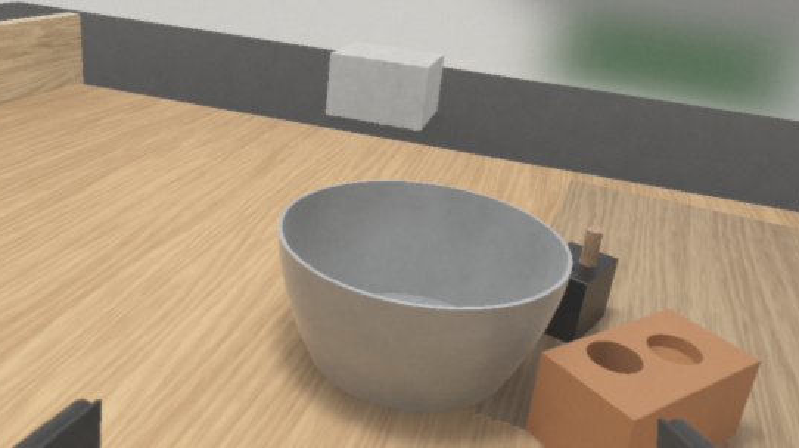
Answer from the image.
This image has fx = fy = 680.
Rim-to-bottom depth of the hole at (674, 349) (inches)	0.4
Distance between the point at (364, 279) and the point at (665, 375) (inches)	9.1
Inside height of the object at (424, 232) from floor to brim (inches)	3.4
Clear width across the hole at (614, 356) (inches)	1.3
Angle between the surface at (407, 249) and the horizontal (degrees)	71
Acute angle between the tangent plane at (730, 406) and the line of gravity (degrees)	0
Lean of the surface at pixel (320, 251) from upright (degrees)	17
